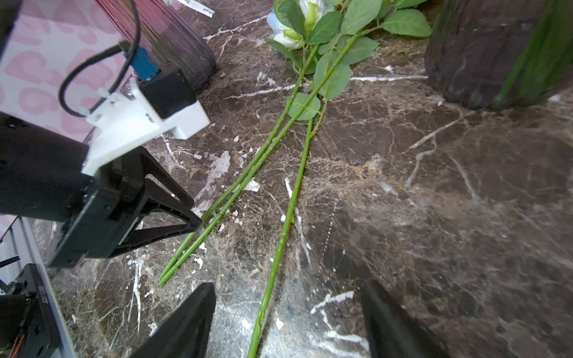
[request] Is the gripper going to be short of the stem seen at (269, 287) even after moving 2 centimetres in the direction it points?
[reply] Yes
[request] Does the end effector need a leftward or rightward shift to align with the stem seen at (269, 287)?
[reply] Left
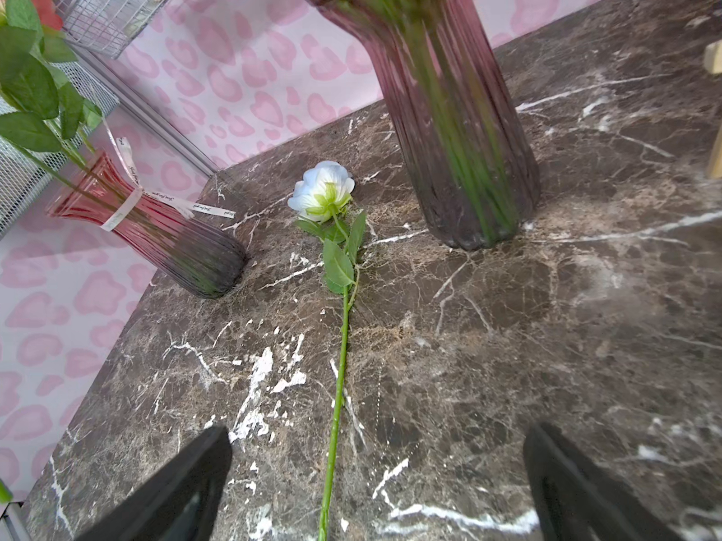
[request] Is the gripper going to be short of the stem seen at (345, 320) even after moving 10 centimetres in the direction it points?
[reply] Yes
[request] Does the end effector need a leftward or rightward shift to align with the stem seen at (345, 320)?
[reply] Left
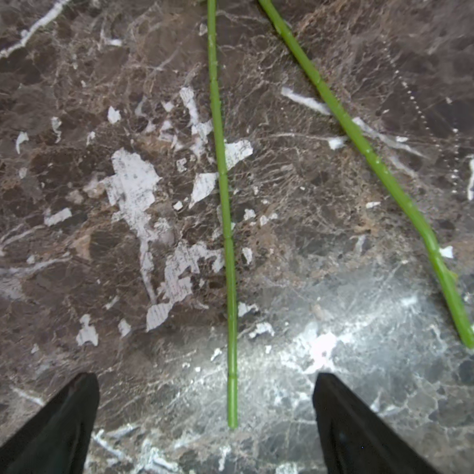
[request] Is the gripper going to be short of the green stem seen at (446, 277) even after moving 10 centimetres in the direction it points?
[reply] No
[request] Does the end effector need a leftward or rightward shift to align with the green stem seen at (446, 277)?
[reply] Right
